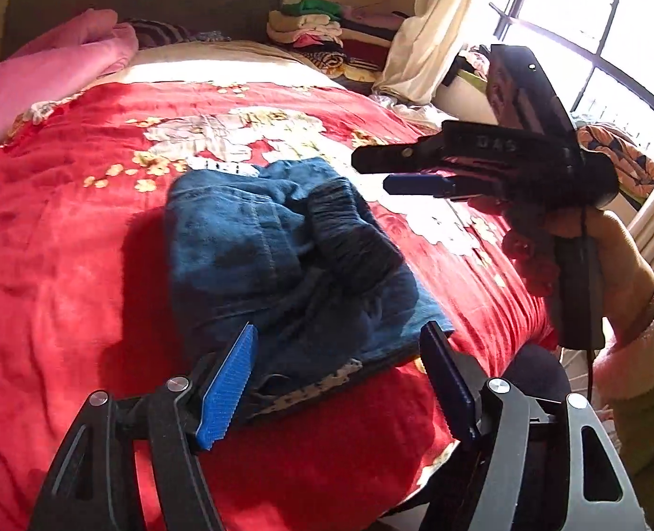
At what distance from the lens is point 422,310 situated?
0.217 m

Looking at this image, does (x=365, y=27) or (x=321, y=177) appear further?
(x=365, y=27)

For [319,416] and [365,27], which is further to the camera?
[365,27]

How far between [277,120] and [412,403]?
42.9cm

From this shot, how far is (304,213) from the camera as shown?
0.654ft

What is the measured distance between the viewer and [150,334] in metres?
0.158

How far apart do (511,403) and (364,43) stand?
1.980 metres

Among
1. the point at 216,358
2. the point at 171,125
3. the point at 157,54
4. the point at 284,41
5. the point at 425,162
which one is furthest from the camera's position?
the point at 284,41

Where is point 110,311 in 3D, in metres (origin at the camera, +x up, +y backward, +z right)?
(-0.032, -0.155, -0.145)

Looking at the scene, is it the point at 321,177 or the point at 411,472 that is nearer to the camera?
the point at 411,472

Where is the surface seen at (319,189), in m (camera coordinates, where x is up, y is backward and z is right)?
(0.053, -0.197, -0.005)

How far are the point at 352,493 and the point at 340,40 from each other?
1934 millimetres

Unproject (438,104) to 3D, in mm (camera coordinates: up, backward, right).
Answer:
(1094, -1675, 755)

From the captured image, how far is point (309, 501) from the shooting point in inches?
5.13

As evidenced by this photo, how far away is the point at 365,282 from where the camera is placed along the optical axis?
6.33 inches

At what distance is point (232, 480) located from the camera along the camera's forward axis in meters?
0.123

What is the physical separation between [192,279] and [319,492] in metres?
0.145

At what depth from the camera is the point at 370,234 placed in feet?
0.552

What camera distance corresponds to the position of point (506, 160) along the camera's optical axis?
12.0 centimetres

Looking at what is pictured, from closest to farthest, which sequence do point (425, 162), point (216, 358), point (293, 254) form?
point (216, 358) < point (425, 162) < point (293, 254)

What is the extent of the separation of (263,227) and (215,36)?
1.881 m

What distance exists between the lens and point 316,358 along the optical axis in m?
0.147

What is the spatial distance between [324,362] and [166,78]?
0.773m
